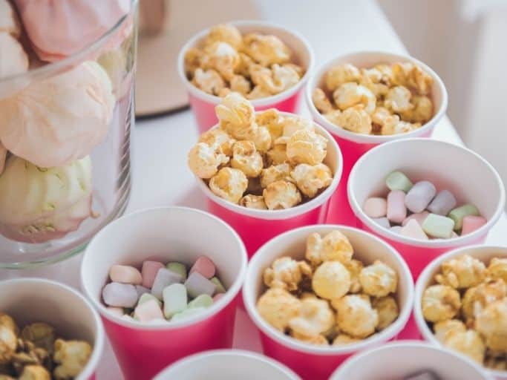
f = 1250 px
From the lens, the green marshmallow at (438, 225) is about 0.632 m away.
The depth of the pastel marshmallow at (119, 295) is 0.597 m.
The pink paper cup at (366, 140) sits 0.661 m from the camera.
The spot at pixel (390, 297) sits 0.585 m from the camera.
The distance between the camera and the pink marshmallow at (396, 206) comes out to 0.646 m.
